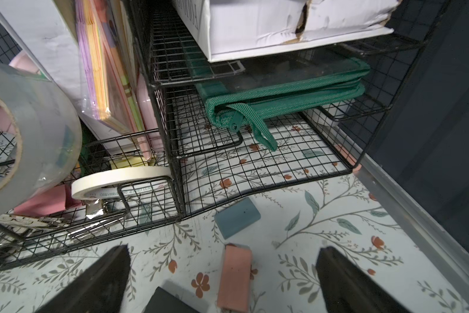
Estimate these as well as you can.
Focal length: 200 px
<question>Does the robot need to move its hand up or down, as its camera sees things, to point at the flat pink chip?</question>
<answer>down</answer>
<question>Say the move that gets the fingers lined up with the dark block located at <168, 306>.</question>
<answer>left by 1.8 inches / down by 3.5 inches</answer>
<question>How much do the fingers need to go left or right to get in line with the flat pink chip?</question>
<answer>right by 0.3 inches</answer>
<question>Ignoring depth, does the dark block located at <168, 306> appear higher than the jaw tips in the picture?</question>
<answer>no</answer>
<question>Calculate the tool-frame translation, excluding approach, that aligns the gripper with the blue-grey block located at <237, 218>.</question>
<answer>right by 0.4 inches / down by 2.8 inches</answer>
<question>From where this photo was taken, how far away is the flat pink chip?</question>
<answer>6.7 inches</answer>
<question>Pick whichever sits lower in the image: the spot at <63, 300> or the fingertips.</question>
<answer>the spot at <63, 300></answer>
